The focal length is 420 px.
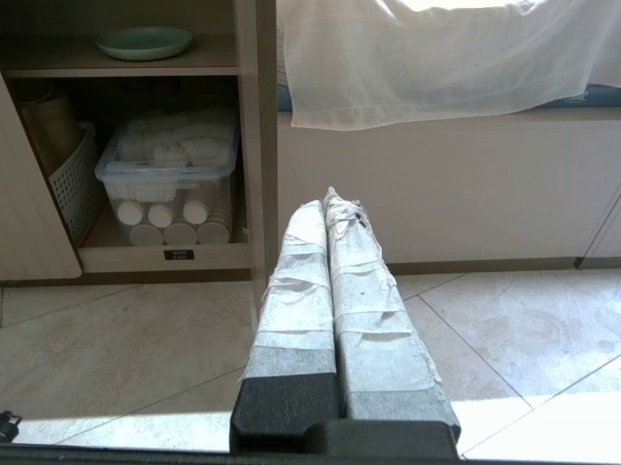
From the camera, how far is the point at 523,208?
983mm

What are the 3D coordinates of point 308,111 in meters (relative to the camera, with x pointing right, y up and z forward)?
(-0.004, 0.237, 0.812)

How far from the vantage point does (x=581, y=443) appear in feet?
2.549

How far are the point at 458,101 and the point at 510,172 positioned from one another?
0.204 meters

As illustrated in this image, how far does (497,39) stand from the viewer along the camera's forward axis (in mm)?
798

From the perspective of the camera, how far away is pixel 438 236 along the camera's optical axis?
101.3 centimetres

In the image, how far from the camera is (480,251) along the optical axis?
3.467 feet

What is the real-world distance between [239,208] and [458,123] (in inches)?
21.02

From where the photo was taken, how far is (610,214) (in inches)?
40.15

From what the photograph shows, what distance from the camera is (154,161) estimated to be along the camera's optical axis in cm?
93.5

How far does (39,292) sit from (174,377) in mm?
440

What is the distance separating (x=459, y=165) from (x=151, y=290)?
2.533 feet

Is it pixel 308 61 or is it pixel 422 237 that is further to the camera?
pixel 422 237

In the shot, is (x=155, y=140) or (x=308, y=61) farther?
(x=155, y=140)

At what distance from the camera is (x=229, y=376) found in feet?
2.709

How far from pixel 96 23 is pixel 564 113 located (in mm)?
1066

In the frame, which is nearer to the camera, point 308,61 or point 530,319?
point 308,61

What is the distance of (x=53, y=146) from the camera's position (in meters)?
0.978

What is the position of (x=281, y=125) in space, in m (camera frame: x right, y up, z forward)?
(-0.059, 0.211, 0.818)

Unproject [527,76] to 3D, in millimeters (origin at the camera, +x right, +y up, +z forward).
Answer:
(431, 311, 840)

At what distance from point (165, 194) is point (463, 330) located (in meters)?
0.734
